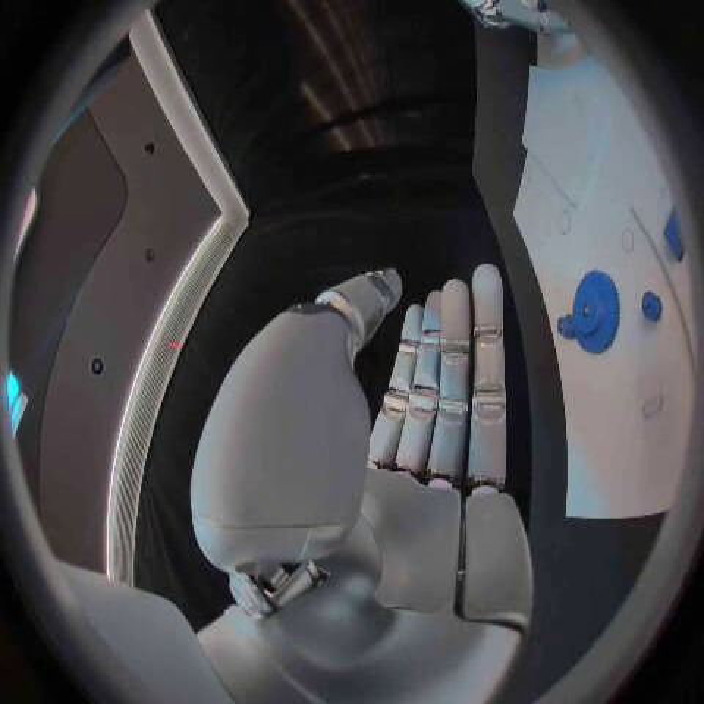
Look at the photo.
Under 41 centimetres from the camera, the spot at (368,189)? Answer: No
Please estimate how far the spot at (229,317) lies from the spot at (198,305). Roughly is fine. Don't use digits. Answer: Forty-three centimetres
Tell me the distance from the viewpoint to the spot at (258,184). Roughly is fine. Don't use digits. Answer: One hundred twenty-three centimetres
